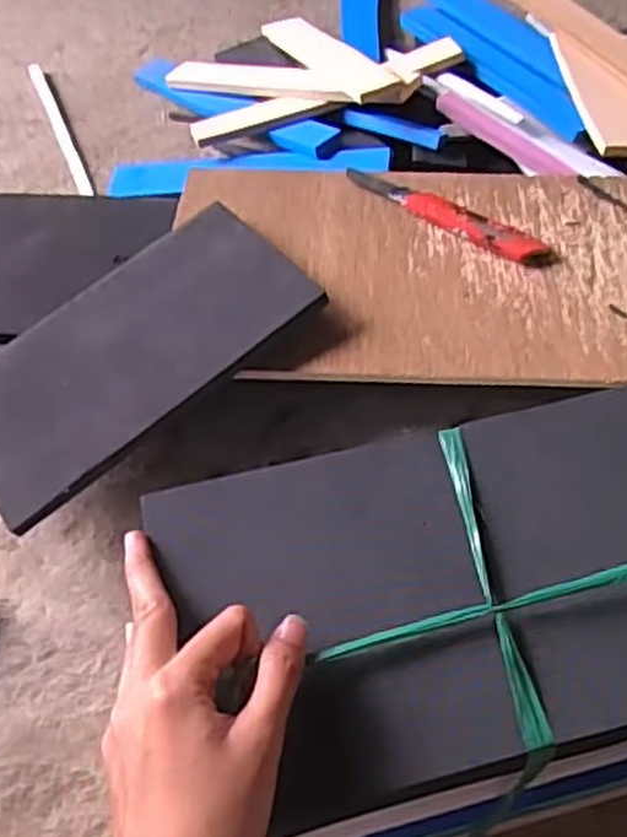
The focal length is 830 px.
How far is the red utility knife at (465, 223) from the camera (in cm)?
72.5
